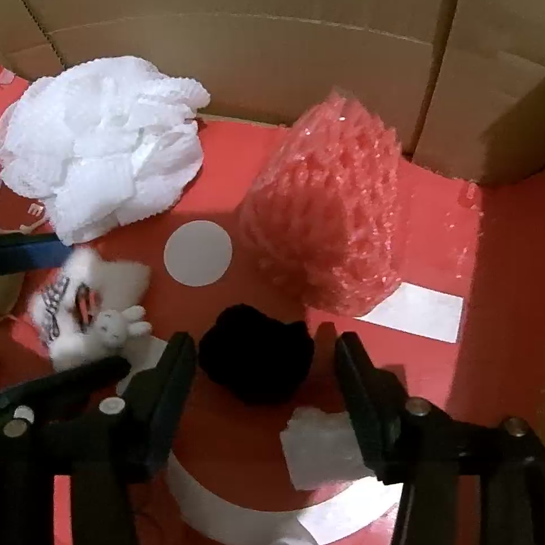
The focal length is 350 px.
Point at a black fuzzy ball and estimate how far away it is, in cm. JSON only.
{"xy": [257, 352], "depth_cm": 11.0}
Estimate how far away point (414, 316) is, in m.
0.134
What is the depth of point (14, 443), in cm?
5.7
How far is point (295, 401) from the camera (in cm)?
12.7
